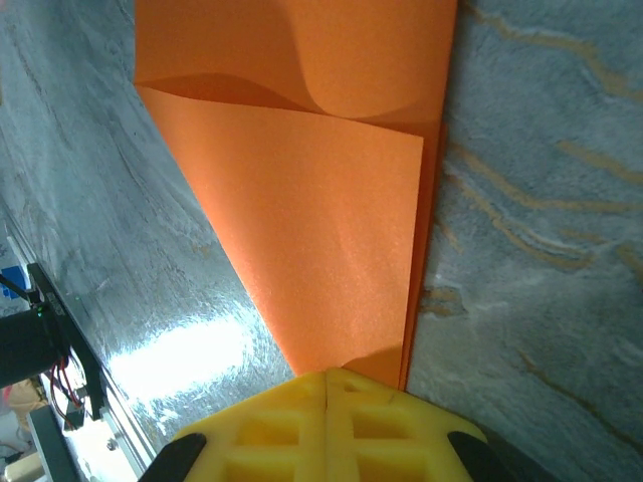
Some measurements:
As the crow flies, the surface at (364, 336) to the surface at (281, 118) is 4.9 cm.
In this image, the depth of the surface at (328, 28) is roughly 6.9 cm.
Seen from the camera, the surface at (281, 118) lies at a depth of 8.3 cm.
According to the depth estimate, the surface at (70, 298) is 33.3 cm from the camera.
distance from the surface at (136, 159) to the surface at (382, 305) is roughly 12.4 cm
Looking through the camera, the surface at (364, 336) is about 8.1 cm away.
